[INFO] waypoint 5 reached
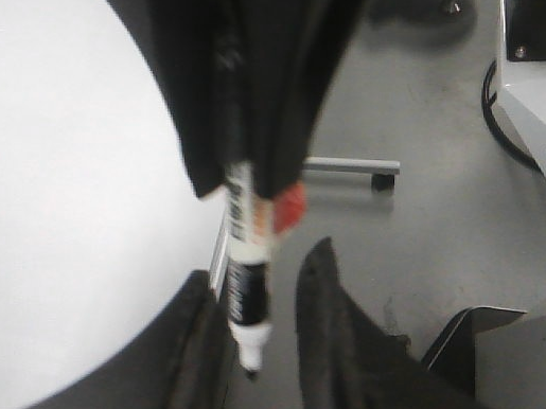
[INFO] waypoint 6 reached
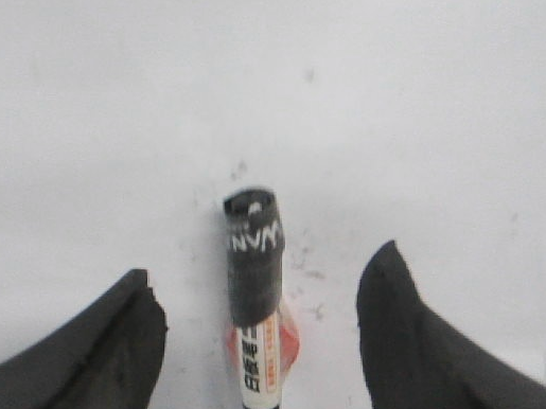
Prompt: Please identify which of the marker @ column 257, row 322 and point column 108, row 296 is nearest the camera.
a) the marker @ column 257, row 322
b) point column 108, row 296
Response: b

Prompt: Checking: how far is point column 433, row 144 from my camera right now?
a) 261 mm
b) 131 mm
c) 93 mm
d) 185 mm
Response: d

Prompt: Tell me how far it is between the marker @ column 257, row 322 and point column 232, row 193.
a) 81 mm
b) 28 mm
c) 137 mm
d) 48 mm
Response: d

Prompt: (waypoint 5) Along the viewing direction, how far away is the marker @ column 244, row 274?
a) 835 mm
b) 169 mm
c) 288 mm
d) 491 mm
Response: b

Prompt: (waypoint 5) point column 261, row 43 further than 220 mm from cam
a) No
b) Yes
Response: a

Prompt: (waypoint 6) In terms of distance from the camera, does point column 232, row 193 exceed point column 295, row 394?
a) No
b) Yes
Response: a

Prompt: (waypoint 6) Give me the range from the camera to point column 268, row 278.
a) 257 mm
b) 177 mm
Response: b

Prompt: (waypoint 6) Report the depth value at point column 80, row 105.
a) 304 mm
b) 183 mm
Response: b

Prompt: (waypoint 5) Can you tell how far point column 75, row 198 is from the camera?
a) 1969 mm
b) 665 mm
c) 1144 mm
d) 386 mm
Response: d

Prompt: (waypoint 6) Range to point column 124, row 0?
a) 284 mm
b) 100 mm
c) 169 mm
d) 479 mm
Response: c

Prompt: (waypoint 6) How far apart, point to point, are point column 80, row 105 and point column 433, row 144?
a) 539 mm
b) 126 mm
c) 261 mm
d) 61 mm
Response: b

